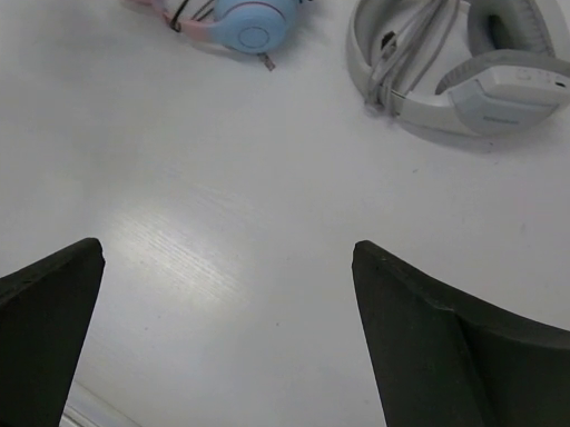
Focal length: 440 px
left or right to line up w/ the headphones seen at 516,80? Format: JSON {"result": "right"}
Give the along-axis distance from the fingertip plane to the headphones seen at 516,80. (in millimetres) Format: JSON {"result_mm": 239}
